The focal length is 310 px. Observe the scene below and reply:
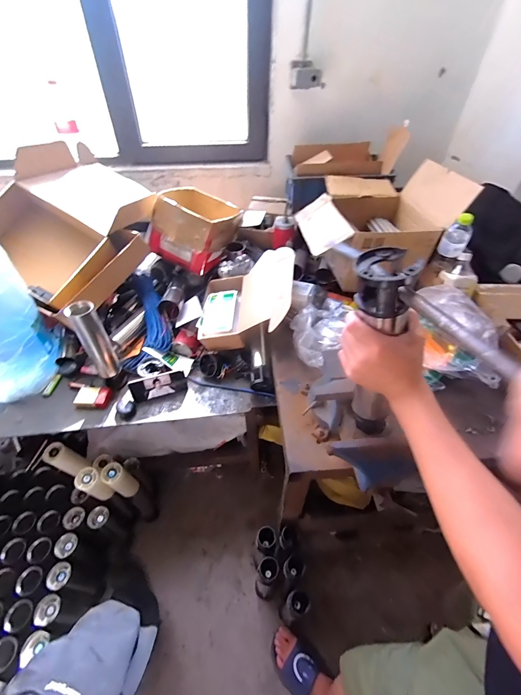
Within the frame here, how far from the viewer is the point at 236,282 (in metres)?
1.075

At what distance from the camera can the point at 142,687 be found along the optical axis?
95.0 cm

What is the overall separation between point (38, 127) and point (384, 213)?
1427mm

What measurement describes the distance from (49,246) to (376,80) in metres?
1.514

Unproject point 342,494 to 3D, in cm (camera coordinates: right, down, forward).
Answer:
(31.1, 56.0, 117.3)

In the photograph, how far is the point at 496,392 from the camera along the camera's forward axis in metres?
0.794

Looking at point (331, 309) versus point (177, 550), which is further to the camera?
point (177, 550)

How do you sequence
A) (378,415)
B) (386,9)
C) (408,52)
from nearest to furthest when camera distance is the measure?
(378,415)
(386,9)
(408,52)

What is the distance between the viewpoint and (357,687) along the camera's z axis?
59.0 cm

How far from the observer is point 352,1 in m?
1.093

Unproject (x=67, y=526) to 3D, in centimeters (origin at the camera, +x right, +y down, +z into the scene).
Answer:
(-62.6, 58.0, 100.1)

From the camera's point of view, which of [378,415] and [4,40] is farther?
[4,40]

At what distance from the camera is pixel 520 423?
0.171 meters

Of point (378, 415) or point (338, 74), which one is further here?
point (338, 74)

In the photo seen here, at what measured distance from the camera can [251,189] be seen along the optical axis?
1.523 m

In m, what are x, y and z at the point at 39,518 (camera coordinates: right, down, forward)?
(-0.718, 0.556, 1.003)

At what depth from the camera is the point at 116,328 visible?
1.054 meters

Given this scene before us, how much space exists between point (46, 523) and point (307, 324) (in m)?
1.059

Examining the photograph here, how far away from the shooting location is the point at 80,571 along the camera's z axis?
1028 millimetres

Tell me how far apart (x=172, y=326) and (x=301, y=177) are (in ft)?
2.420

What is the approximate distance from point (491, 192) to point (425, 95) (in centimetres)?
71.5

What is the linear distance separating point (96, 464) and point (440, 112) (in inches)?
84.52

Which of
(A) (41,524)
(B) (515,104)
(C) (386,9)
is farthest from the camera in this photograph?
(B) (515,104)
